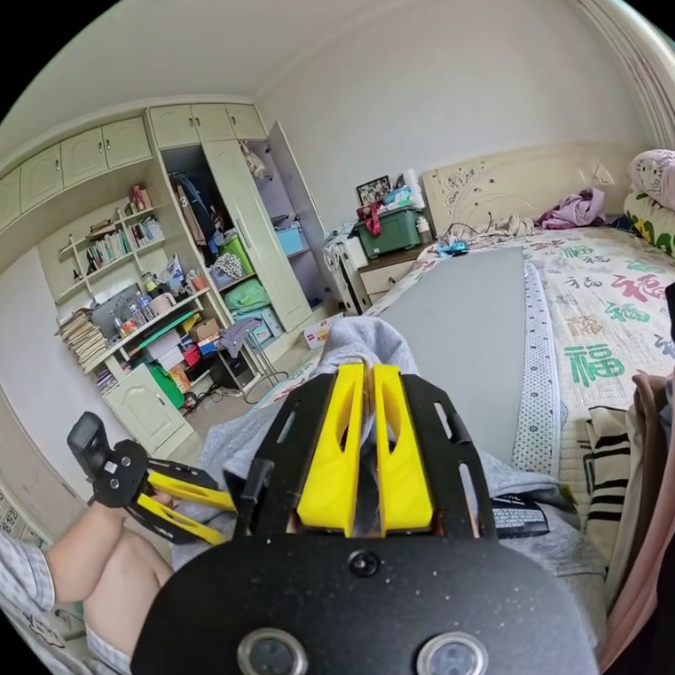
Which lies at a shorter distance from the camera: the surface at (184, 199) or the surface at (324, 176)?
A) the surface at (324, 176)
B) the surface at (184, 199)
B) the surface at (184, 199)

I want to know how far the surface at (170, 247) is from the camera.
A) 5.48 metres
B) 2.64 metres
B) 2.64 metres

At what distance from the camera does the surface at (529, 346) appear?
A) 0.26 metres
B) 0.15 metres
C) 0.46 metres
C) 0.46 metres

